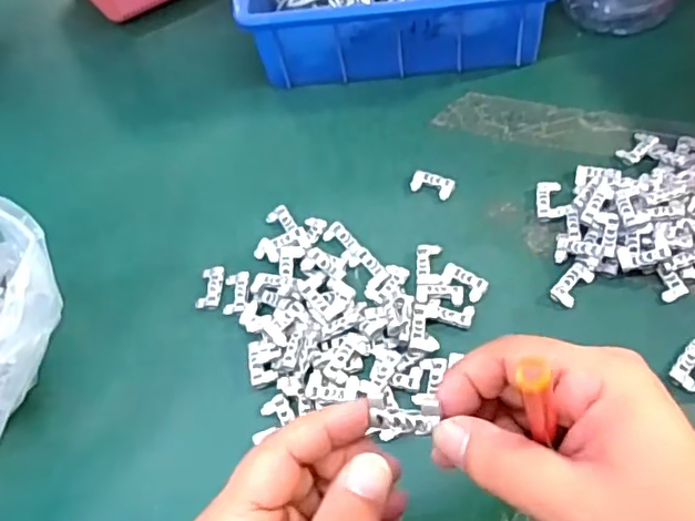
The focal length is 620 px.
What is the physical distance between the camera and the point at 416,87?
1.652ft

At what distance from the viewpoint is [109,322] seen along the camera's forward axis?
420 millimetres

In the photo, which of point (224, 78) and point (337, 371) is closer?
point (337, 371)

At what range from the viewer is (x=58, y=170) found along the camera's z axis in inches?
19.55

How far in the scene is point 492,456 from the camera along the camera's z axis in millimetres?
202

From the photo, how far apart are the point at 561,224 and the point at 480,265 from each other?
6.4cm

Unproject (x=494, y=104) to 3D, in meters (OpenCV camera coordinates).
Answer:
(0.116, -0.122, 0.479)

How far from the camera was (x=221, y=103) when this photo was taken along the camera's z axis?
0.525 meters

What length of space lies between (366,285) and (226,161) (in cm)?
16.3

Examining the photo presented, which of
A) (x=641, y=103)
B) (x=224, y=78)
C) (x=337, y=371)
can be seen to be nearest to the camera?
(x=337, y=371)

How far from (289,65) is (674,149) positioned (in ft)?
0.976

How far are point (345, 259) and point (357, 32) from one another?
0.184 meters

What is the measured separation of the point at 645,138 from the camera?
0.434 metres

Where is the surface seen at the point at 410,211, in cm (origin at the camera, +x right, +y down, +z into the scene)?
(4.6, -3.5, 43.5)

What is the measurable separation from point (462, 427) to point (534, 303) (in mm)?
189

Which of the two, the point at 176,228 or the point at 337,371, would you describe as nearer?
the point at 337,371

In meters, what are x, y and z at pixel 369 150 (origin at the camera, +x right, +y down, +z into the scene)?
(0.018, -0.084, 0.474)

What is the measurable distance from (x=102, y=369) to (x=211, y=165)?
17.3cm

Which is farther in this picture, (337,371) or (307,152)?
(307,152)

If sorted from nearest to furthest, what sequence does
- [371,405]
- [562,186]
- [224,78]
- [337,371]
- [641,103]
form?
[371,405], [337,371], [562,186], [641,103], [224,78]

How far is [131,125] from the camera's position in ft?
1.701

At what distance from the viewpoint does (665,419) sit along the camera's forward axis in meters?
0.193

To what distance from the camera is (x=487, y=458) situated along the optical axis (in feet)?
0.667
